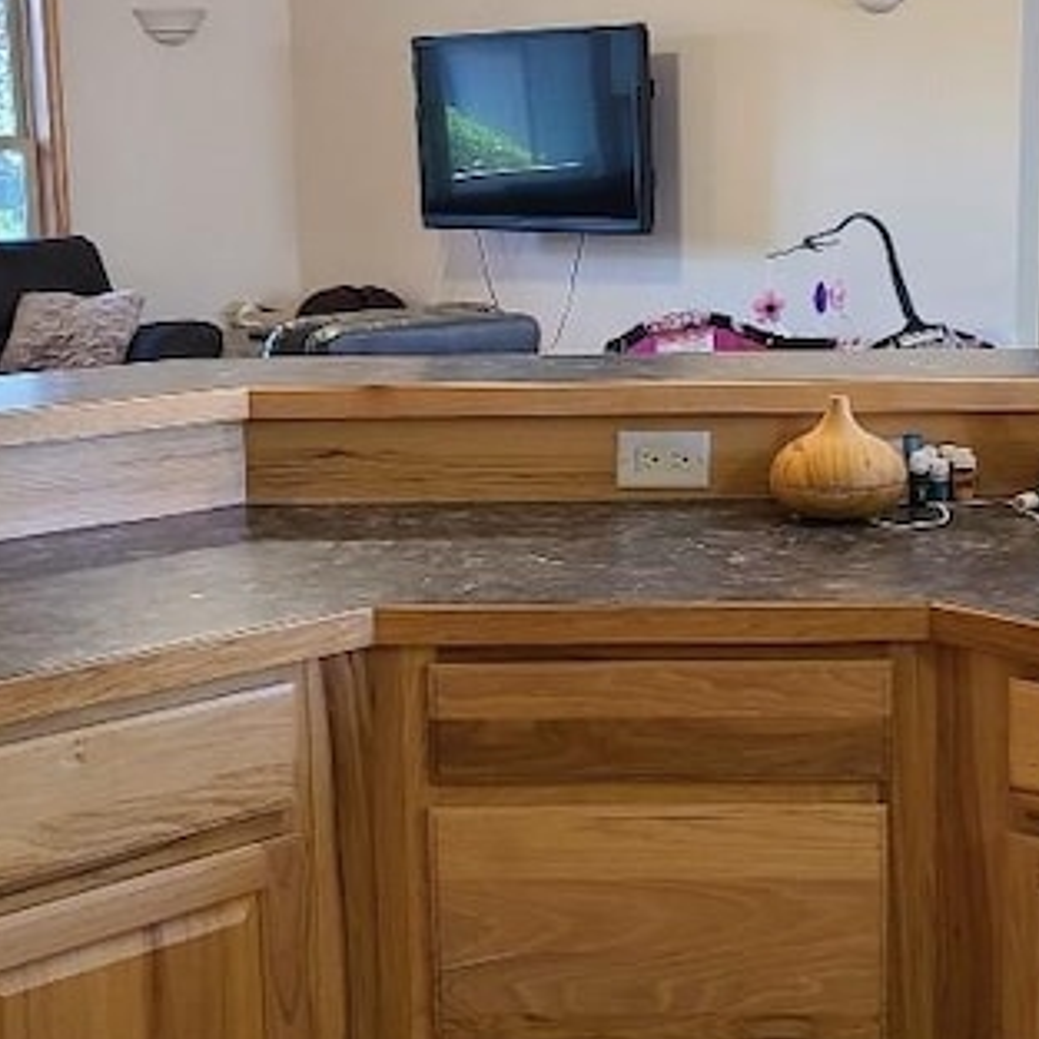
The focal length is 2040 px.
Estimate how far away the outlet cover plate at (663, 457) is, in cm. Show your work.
Opposite edges: (616, 460), (711, 460)
Physical size ≈ 11.8 cm
Size in pixels = 711 − 616 = 95 px
Distance = focal length × physical size ÷ size in pixels = 2040 × 11.8 ÷ 95 = 253.4 cm
